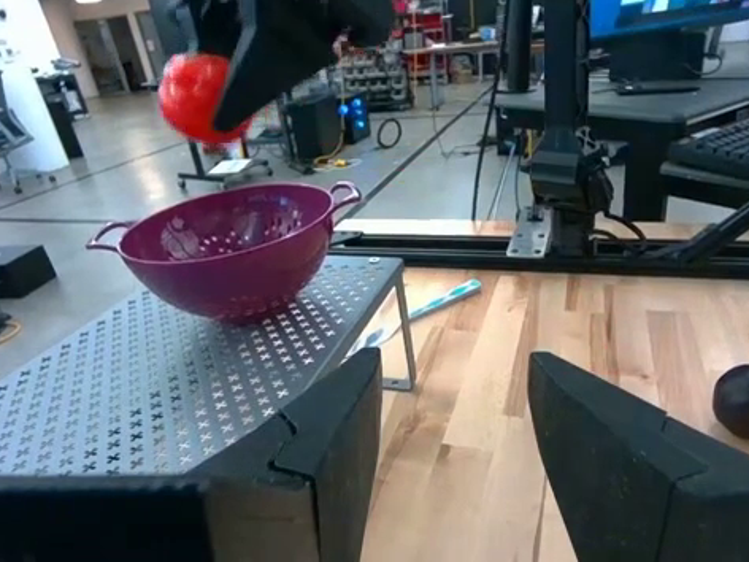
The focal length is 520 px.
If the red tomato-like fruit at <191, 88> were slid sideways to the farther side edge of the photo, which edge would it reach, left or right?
Right.

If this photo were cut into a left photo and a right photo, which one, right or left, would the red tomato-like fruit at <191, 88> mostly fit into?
Left.

